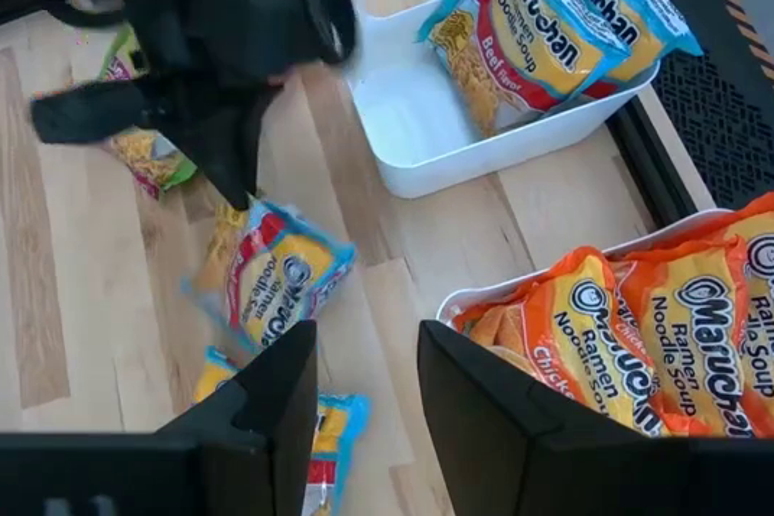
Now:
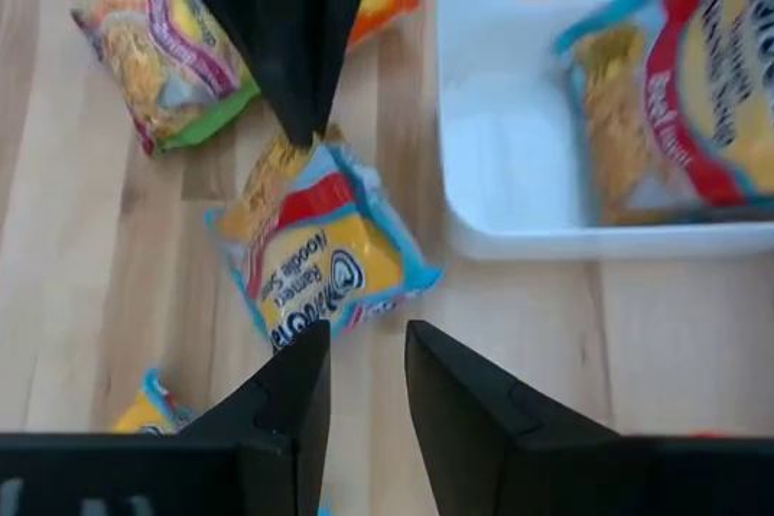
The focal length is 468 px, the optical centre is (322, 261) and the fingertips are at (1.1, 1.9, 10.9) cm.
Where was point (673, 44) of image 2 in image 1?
[487, 18]
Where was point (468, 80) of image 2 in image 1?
[369, 77]
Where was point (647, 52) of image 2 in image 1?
[475, 27]
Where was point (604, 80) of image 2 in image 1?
[457, 51]
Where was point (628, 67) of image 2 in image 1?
[468, 39]
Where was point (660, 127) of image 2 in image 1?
[497, 71]
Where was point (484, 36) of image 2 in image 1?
[369, 46]
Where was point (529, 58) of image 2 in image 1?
[403, 51]
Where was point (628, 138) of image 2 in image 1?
[483, 83]
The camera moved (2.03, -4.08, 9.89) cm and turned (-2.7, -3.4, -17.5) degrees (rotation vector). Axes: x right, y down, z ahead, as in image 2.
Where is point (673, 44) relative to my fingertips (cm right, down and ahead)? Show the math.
In image 1: (487, 18)
Lens distortion: small
Without the rotation = (487, 18) rotated by (2.7, 3.4, 17.5) degrees = (596, 51)
Parallax in x = 596 − 673 = -77 px
Pixels from centre = 596 − 322 = 274 px
Depth = (focal length × move right − pixels from centre × move ahead) / parallax = (468 × 2.03 − 274 × 9.89) / (-77) = (950.04 − 2709.86) / (-77) = -1759.82 / (-77) = 22.9 cm
Right of the camera ≈ 17.5 cm
Down from the camera ≈ -10.8 cm
Offset = (right, down, depth) − fingertips = (17.5, -10.8, 22.9) − (1.1, 1.9, 10.9) = (16.4, -12.7, 12.0) cm
Between the fingers? no
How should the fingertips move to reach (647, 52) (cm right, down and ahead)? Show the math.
In image 1: (475, 27)
Lens distortion: small
Without the rotation = (475, 27) rotated by (2.7, 3.4, 17.5) degrees = (581, 57)
Parallax in x = 581 − 647 = -66 px
Pixels from centre = 581 − 322 = 259 px
Depth = (focal length × move right − pixels from centre × move ahead) / parallax = (468 × 2.03 − 259 × 9.89) / (-66) = (950.04 − 2561.51) / (-66) = -1611.47 / (-66) = 24.4 cm
Right of the camera ≈ 17.2 cm
Down from the camera ≈ -11.1 cm
Offset = (right, down, depth) − fingertips = (17.2, -11.1, 24.4) − (1.1, 1.9, 10.9) = (16.1, -13.0, 13.5) cm
Between the fingers? no
